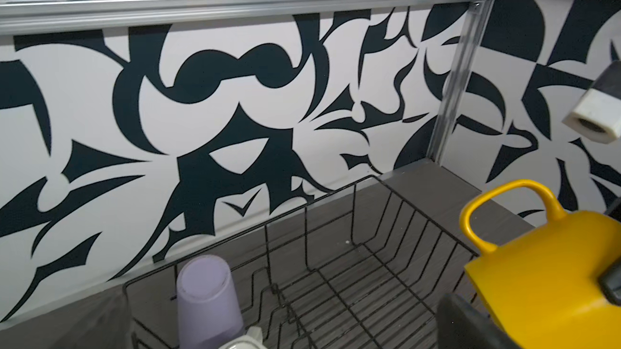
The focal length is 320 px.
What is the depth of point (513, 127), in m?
0.744
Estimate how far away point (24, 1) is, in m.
0.342
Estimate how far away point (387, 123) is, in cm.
79.4
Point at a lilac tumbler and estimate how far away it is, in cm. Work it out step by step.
Position in the image: (206, 290)
Edges: (178, 320), (241, 317)
Size in pixels = √((241 - 178)² + (320 - 317)²) = 63 px
Physical size ≈ 7.3 cm
Distance from the camera = focal length × physical size / size in pixels = 320 × 7.3 / 63 = 37.1 cm
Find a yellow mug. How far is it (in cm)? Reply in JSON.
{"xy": [535, 276], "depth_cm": 20.3}
